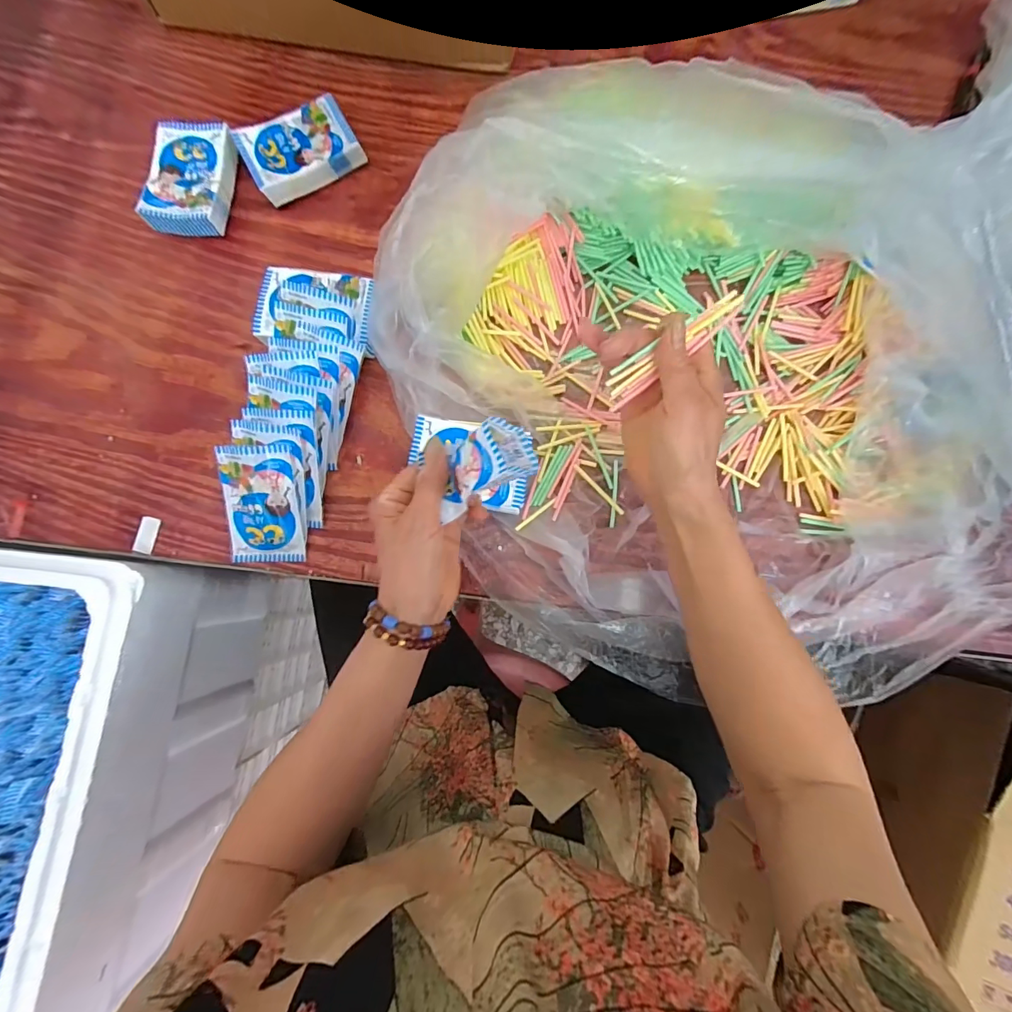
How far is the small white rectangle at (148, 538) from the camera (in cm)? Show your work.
Edges: (153, 517), (141, 554)
True size ≈ 3.6 cm
Apparent size = √((153 − 141)² + (554 − 517)²) = 39 px
Focal length ≈ 460 px
Depth = focal length × true size / apparent size = 460 × 3.6 / 39 = 42.5 cm
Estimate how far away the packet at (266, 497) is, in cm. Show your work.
Edges: (263, 446), (262, 563)
True size ≈ 10.3 cm
Apparent size = √((263 − 262)² + (563 − 446)²) = 117 px
Depth = focal length × true size / apparent size = 460 × 10.3 / 117 = 40.5 cm
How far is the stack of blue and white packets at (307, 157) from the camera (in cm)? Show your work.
Edges: (250, 175), (350, 125)
True size ≈ 11.2 cm
Apparent size = √((350 − 250)² + (175 − 125)²) = 112 px
Depth = focal length × true size / apparent size = 460 × 11.2 / 112 = 46.0 cm
